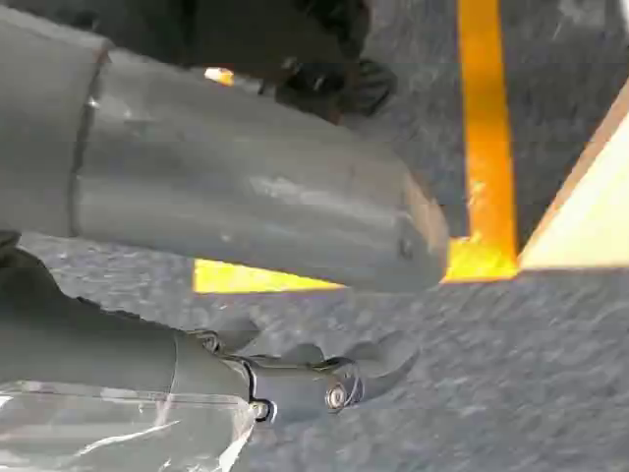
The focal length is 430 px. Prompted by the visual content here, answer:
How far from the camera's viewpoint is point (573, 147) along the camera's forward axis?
617mm

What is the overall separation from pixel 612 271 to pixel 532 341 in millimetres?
141

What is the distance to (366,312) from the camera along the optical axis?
2.121ft

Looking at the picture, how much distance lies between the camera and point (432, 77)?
703 mm

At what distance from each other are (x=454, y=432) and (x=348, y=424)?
146mm

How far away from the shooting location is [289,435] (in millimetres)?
628

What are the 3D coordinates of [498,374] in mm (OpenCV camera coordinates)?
(249, 187, 577)

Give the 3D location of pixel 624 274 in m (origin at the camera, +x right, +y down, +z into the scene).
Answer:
(0.409, 0.051, 0.565)

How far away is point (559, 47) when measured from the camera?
0.66 meters

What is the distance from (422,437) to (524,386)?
152 millimetres

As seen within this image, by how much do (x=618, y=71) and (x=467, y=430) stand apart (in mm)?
559

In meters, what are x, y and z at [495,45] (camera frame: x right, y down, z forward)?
(0.291, -0.305, 0.687)

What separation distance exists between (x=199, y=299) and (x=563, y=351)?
1.823 feet

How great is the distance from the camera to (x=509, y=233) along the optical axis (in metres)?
0.61

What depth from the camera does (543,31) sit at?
26.45 inches

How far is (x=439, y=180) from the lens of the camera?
2.167 feet

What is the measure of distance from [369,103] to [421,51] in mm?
129

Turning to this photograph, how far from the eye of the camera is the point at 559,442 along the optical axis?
538 millimetres
